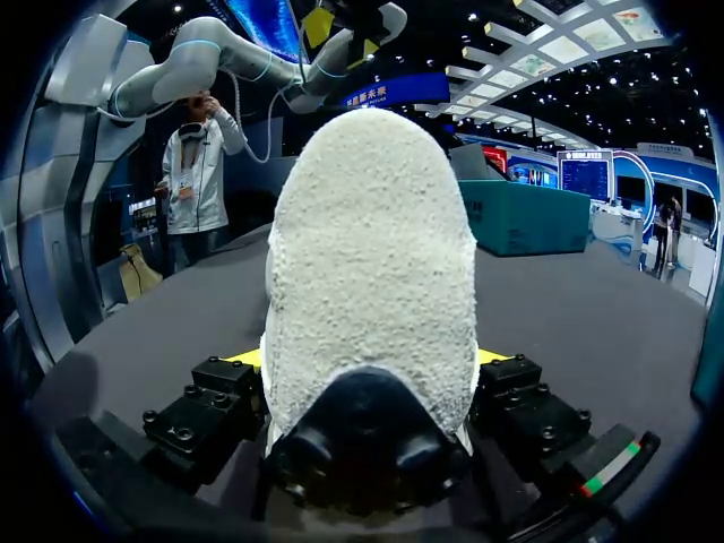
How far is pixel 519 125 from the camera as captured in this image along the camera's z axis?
218.67 inches

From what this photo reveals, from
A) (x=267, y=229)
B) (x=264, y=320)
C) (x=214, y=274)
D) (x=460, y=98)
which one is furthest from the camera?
(x=460, y=98)

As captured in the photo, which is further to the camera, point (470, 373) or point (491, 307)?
point (491, 307)

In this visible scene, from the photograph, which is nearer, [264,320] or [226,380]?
[226,380]

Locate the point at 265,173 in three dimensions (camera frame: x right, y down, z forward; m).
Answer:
(-1.133, -0.966, 2.373)

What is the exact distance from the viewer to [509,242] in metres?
0.39

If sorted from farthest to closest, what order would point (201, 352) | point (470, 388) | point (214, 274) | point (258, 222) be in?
1. point (258, 222)
2. point (214, 274)
3. point (201, 352)
4. point (470, 388)

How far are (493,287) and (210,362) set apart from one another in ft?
0.98

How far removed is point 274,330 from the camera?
0.06 m

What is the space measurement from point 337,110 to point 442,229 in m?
2.86

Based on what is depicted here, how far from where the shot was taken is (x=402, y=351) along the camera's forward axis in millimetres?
56

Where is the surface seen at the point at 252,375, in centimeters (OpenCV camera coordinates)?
(-4.3, 4.3, 7.6)

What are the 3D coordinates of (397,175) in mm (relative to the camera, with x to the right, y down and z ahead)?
(8, -23, 62)

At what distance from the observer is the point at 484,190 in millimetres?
431

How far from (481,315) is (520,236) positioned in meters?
0.27

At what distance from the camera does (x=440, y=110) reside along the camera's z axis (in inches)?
222.78

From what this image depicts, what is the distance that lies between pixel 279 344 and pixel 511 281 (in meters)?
0.32

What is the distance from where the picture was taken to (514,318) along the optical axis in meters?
0.20

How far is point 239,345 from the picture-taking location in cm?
17.3

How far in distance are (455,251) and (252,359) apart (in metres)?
0.09

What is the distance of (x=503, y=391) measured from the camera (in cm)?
6.2

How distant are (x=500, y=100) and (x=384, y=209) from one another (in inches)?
317.98

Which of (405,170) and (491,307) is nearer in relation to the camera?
(405,170)
